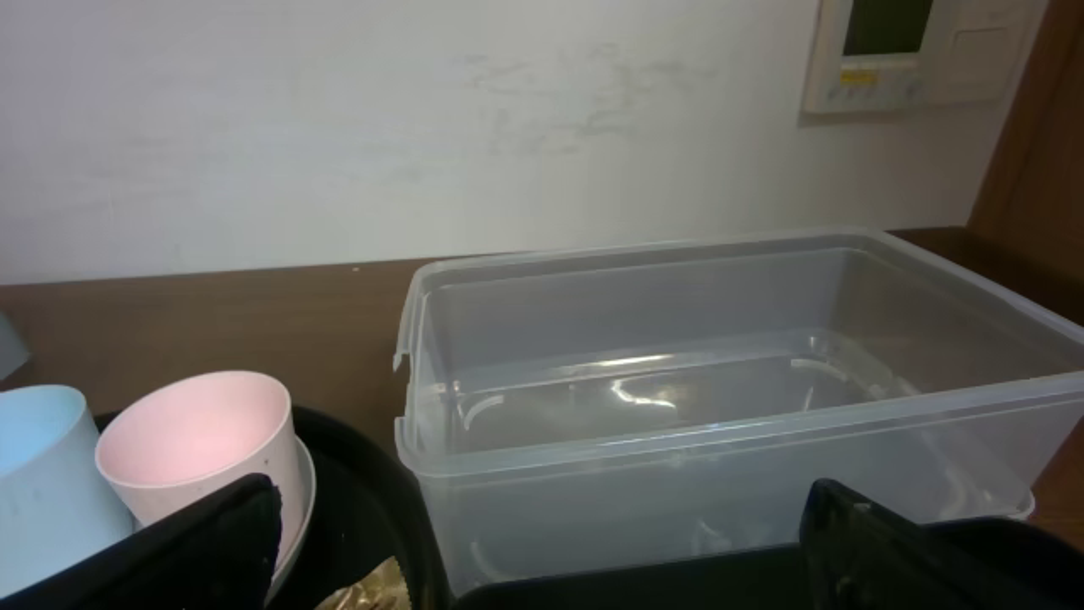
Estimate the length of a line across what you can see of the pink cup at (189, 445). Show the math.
Real size ≈ 8.2 cm
Opposite edges: (111, 424), (299, 475)
Size in pixels = sqrt((299 - 111)^2 + (475 - 424)^2) = 195 px
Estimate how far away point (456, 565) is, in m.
0.239
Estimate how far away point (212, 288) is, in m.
0.580
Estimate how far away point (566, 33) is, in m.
0.534
